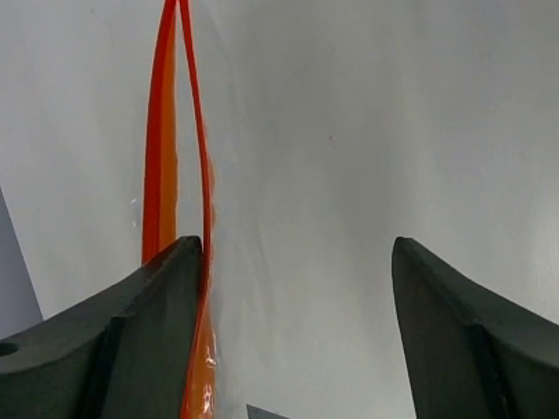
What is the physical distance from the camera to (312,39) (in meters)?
0.29

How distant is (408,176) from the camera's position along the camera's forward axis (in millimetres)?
282

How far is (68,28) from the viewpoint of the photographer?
46.1 cm

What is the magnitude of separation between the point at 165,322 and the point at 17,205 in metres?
0.62

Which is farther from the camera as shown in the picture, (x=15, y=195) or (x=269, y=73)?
(x=15, y=195)

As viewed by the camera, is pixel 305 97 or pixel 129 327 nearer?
pixel 129 327

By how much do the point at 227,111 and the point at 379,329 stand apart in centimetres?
17.1

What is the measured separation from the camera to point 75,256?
1.961 ft

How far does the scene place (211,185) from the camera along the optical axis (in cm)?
39.7

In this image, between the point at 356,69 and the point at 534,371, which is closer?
the point at 534,371

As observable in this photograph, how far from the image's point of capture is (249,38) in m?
0.33

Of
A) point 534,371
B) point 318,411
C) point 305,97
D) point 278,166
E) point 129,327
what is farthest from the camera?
point 318,411

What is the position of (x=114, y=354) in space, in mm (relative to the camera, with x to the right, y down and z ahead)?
(-25, 22, 83)

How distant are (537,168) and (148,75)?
0.28 metres

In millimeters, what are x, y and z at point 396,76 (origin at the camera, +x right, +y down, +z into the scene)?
(59, -67, 269)

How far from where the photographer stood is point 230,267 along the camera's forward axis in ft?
1.35

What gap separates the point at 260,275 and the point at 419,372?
278mm

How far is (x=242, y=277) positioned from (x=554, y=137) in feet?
0.81

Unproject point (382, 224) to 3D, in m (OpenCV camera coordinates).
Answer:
(0.058, 0.008, 0.305)

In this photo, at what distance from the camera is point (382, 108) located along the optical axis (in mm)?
280

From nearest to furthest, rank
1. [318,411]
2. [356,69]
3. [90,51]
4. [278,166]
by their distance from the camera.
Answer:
[356,69], [278,166], [318,411], [90,51]

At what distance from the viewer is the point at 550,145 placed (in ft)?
0.75

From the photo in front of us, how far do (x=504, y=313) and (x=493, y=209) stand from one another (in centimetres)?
17.9
